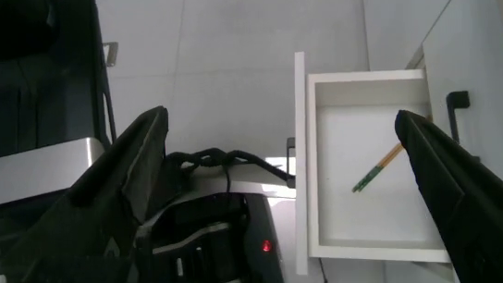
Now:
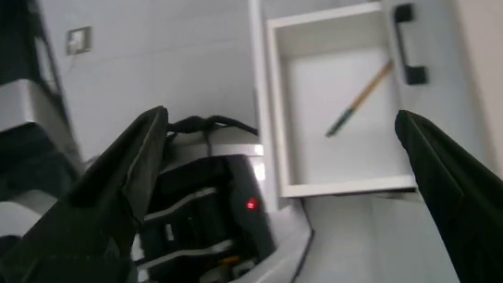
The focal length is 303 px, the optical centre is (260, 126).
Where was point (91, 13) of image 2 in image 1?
[120, 30]
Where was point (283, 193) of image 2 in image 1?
[312, 251]
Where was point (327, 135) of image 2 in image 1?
[353, 190]
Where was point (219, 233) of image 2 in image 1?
[229, 271]
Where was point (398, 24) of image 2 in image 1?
[452, 108]
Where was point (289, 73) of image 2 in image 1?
[321, 123]
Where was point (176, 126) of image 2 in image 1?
[195, 156]
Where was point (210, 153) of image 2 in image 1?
[229, 189]
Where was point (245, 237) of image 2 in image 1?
[254, 278]
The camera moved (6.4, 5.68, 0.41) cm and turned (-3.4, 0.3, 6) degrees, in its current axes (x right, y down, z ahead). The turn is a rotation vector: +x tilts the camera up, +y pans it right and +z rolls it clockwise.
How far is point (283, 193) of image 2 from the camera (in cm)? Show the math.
In image 1: (312, 251)
Lens distortion: small
Corrected for the turn = (312, 251) rotated by (3.4, -0.3, -6) degrees = (321, 225)
Shift in x = 321 − 283 = 38 px
Pixels from centre = 321 − 260 = 61 px
Depth = (focal length × move right − pixels from centre × move ahead) / shift = (303 × 6.4 − 61 × 0.41) / 38 = (1939.2 − 25.01) / 38 = 1914.19 / 38 = 50.4 cm
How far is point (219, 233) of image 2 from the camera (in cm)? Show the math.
In image 1: (229, 271)
Lens distortion: small
Corrected for the turn = (229, 271) rotated by (3.4, -0.3, -6) degrees = (242, 252)
Shift in x = 242 − 219 = 23 px
Pixels from centre = 242 − 260 = -18 px
Depth = (focal length × move right − pixels from centre × move ahead) / shift = (303 × 6.4 − (-18) × 0.41) / 23 = (1939.2 − (-7.38)) / 23 = 1946.58 / 23 = 84.6 cm
